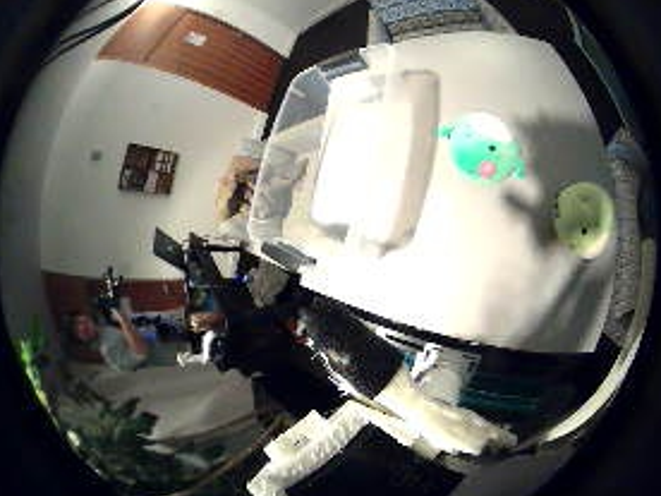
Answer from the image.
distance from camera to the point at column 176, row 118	4.6 ft
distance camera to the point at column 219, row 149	6.5 ft
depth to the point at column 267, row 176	1.3 ft
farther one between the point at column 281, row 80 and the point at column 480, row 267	The point at column 281, row 80
